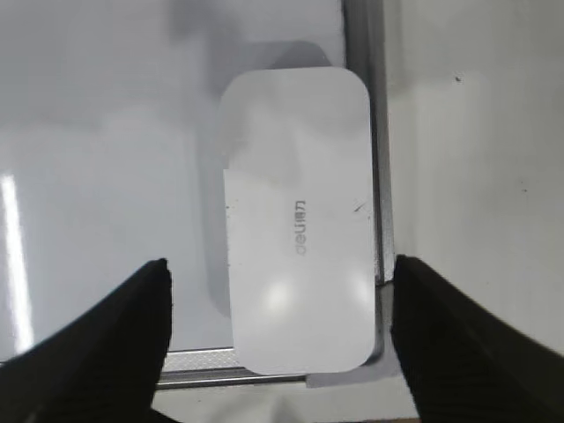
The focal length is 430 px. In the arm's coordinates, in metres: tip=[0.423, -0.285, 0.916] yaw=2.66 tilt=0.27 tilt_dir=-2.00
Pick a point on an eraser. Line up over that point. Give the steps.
Eraser: pixel (299, 221)
Spot straight below the gripper: (279, 236)
Error right in the image ≈ 0.008 m
Error up in the image ≈ 0.006 m
Image right, in the arm's axes = (cos(yaw), sin(yaw)) = (cos(2.66), sin(2.66)) = (-0.886, 0.463)
Image up, in the arm's axes = (-sin(yaw), cos(yaw)) = (-0.463, -0.886)
Move = error right × image right + error up × image up = 0.008 × (-0.886, 0.463) + 0.006 × (-0.463, -0.886) = (-0.010, -0.002) m
Target = tip + move = (0.423, -0.285) + (-0.010, -0.002) = (0.413, -0.287) m
Length of the move = √((-0.010)² + (-0.002)²) = 0.010 m
Already lined up (within 0.02 m)? 0.010 < 0.02, so yes
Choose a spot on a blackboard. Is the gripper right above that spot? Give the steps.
Blackboard: pixel (107, 176)
Spot straight below the gripper: (279, 236)
Error right in the image ≈ -0.083 m
Error up in the image ≈ 0.020 m
Image right, in the arm's axes = (cos(yaw), sin(yaw)) = (cos(2.66), sin(2.66)) = (-0.886, 0.463)
Image up, in the arm's axes = (-sin(yaw), cos(yaw)) = (-0.463, -0.886)
Move = error right × image right + error up × image up = -0.083 × (-0.886, 0.463) + 0.020 × (-0.463, -0.886) = (0.064, -0.056) m
Target = tip + move = (0.423, -0.285) + (0.064, -0.056) = (0.487, -0.341) m
Length of the move = √(0.064² + (-0.056)²) = 0.085 m
Lined up (within 0.02 m)? 0.085 ≥ 0.02, so no
